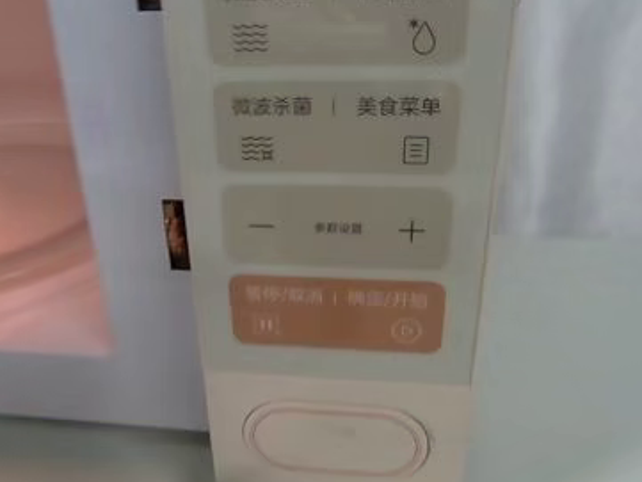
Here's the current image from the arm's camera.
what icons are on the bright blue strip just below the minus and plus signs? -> that strip is actually orange-brown, not blue, and it has a pause icon and a play icon.
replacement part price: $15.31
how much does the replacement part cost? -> $15.31
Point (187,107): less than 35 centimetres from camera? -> yes
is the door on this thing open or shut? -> it's open, since you can see the latch slots and the inside.
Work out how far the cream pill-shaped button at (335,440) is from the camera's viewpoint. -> 21.5 centimetres
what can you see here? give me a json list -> ["microwave", "control panel", "touch buttons", "pill-shaped button", "latch slots"]
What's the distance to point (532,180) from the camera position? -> 50.4 centimetres
